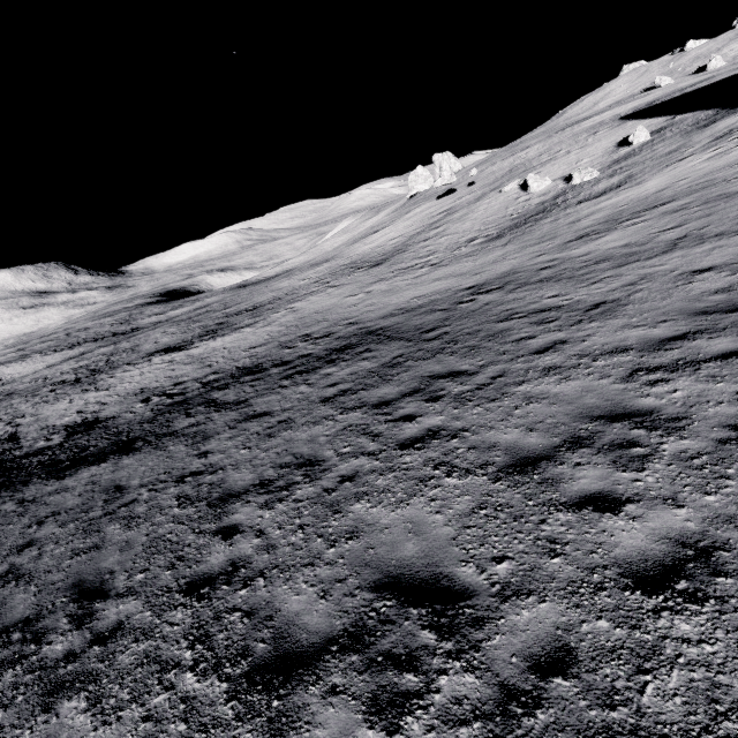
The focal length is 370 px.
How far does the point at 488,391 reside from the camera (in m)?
7.95

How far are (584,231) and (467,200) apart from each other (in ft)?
90.0

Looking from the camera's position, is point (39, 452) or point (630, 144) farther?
point (630, 144)

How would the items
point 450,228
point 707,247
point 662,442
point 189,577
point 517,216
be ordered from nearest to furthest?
point 662,442
point 189,577
point 707,247
point 517,216
point 450,228

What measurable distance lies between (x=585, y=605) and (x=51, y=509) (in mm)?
12483

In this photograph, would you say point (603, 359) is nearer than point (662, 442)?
No

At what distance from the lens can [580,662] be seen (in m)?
3.20

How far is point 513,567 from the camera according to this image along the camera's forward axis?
4.18m

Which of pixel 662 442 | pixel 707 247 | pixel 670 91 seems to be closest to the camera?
pixel 662 442

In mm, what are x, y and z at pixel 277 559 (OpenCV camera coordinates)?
(-1373, 2859, 5527)

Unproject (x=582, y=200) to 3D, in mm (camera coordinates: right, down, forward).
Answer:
(12871, -10165, 22203)

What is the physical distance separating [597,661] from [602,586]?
0.72 metres

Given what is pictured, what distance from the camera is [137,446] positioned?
1242 centimetres

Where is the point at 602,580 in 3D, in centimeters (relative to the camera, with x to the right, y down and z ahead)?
(237, 215, 374)

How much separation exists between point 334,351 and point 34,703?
1211cm

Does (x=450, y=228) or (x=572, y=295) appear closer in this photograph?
(x=572, y=295)

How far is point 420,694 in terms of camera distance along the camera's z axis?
339 cm

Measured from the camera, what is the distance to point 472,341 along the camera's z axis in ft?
35.4

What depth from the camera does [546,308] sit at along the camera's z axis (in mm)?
11047

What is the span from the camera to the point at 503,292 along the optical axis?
14.0m

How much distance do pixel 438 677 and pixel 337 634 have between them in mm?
1237

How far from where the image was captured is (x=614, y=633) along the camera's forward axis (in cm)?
331

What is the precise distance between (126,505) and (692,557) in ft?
33.9
